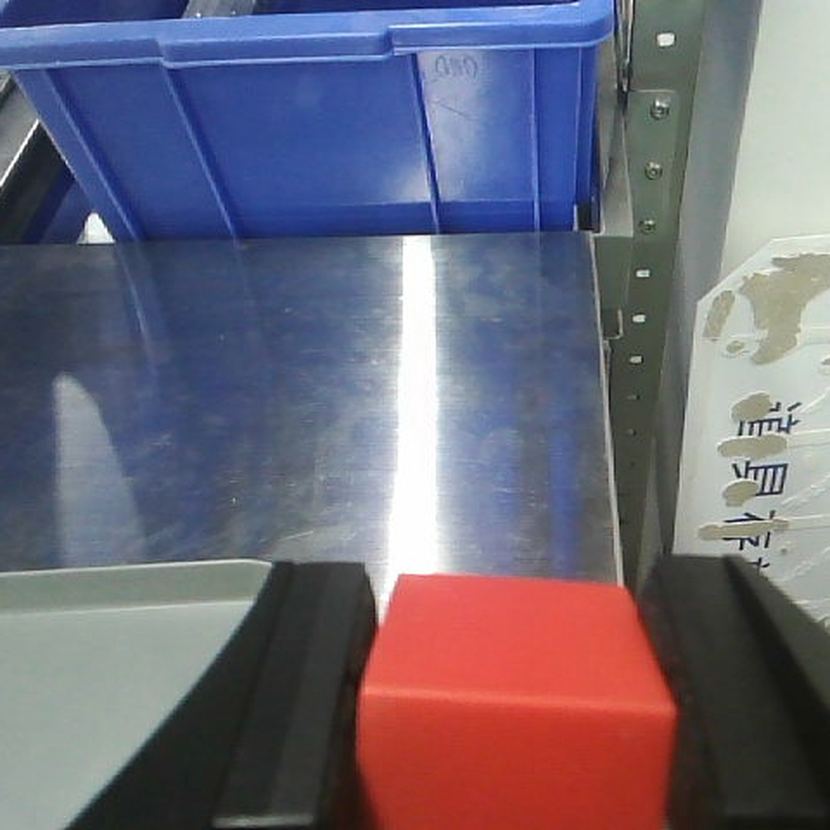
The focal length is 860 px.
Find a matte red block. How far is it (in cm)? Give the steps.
Pixel: (516, 683)
Endpoints: (358, 702), (675, 702)
Span in the image = 675 - 358 = 317 px
True span ≈ 3.2 cm
Distance from the camera = focal length × true span / span in the image = 860 × 3.2 / 317 = 8.7 cm
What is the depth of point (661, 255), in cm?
73.6
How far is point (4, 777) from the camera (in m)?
0.310
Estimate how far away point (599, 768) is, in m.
0.088
